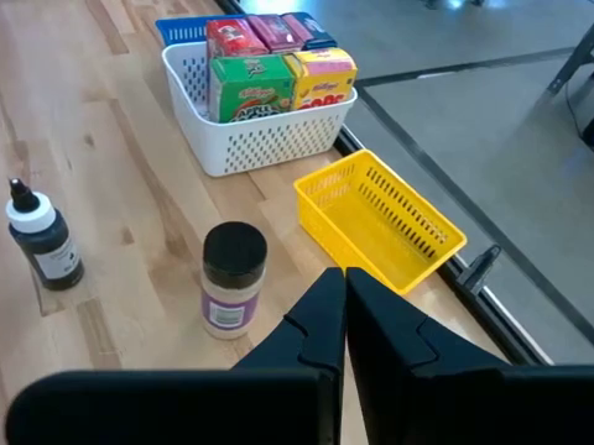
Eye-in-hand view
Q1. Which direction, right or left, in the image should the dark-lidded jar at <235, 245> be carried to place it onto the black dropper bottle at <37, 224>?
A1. Left.

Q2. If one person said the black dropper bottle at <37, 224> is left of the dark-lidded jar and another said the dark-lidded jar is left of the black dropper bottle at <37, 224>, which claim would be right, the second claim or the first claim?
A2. The first claim.

